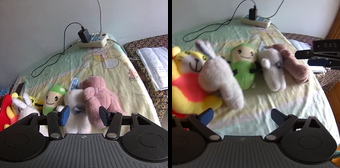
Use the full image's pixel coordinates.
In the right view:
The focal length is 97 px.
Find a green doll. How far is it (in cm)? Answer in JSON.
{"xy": [244, 67], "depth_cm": 22.1}
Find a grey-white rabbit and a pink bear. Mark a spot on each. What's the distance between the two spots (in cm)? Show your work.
Grey-white rabbit: pixel (219, 77), depth ≈ 16.4 cm
Pink bear: pixel (296, 64), depth ≈ 21.5 cm
Offset in the image plane ≈ 17.9 cm
Depth offset = 21.5 - 16.4 = 5.1 cm
Straight-line distance = √(offset in the image plane² + depth offset²) = √(17.9² + 5.1²) = 18.6 cm
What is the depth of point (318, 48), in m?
0.099
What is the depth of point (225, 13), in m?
0.455
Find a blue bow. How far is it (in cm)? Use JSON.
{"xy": [279, 65], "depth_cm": 23.4}
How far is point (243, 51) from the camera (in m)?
0.231
